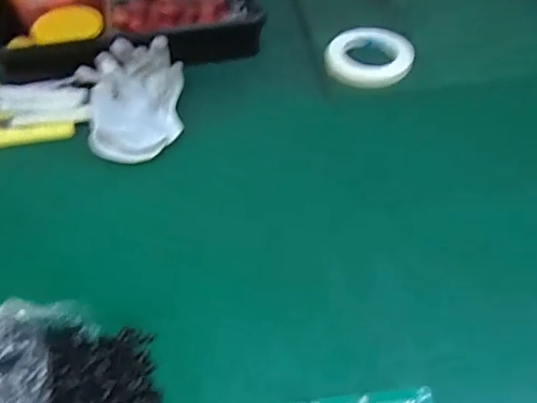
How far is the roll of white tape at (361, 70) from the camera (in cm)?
73.6
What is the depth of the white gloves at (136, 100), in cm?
65.4
